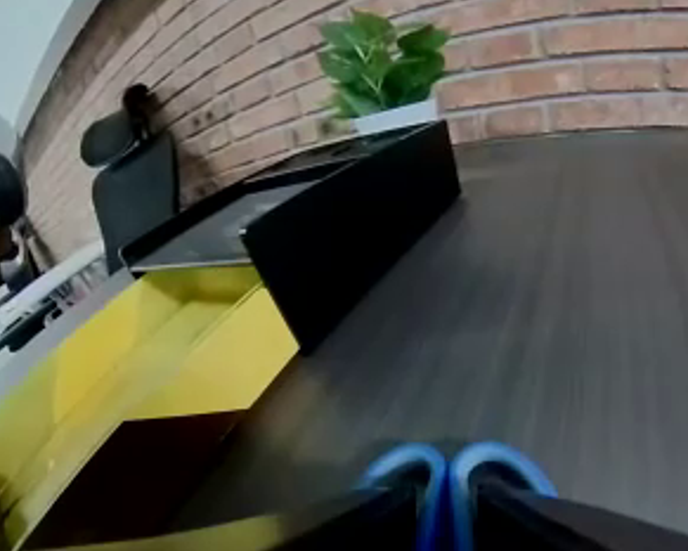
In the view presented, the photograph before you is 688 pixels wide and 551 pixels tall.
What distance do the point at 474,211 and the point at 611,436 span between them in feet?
0.815

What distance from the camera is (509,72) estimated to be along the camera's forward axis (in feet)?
1.632

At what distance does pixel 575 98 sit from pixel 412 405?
560 millimetres

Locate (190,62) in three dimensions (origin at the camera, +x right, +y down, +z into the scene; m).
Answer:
(-0.405, -0.529, 0.859)

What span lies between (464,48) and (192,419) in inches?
24.39

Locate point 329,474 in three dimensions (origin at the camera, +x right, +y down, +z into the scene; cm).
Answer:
(-0.9, 7.8, 13.3)

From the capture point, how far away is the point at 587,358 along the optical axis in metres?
0.128

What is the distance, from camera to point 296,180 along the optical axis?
0.345m

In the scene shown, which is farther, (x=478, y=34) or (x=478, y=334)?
(x=478, y=34)

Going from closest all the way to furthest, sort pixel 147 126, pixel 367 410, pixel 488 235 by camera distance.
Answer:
pixel 367 410, pixel 488 235, pixel 147 126

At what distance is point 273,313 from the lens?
0.192 m

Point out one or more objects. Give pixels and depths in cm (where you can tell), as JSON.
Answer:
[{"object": "potted plant", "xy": [384, 65], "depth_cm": 38.3}, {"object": "box", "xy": [105, 367]}]

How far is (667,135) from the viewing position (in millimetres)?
360

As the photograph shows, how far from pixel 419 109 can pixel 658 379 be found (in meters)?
0.388

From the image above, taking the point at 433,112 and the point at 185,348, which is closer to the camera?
the point at 185,348

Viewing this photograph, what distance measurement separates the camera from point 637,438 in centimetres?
8.8

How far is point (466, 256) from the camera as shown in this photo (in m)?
0.243

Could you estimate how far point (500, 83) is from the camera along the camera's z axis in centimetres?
51.5
